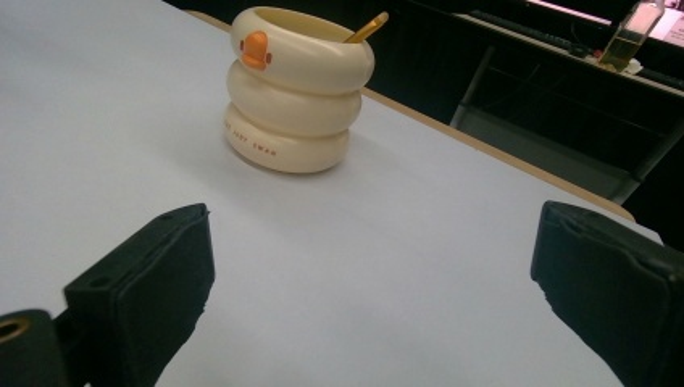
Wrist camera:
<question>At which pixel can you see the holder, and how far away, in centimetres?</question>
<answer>(296, 89), 22.6 centimetres</answer>
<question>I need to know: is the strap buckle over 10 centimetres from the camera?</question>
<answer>I can't find the strap buckle in this picture.</answer>
